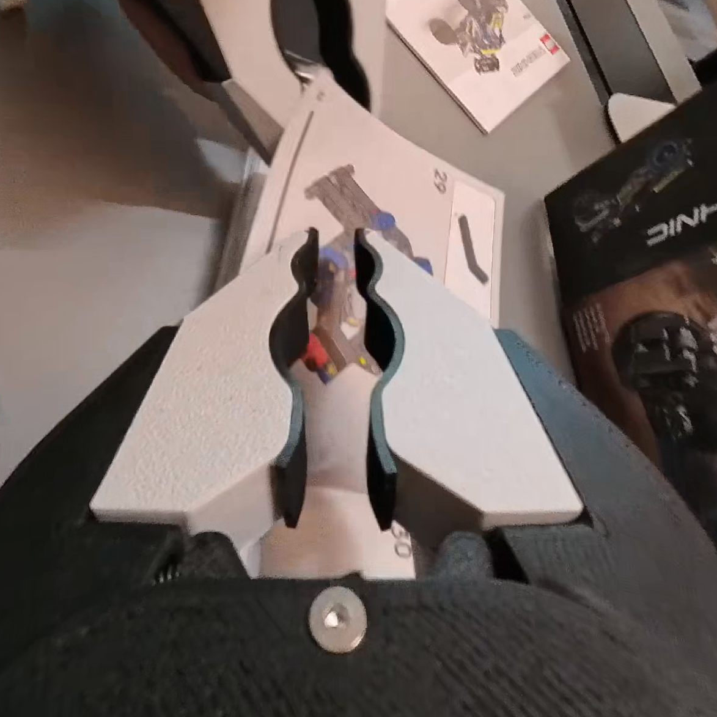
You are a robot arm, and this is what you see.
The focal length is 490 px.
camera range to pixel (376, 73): 0.161 m
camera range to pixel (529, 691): 0.051 m
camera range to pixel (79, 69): 0.164 m
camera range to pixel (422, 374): 0.086 m
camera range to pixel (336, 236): 0.158 m
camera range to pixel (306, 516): 0.161 m
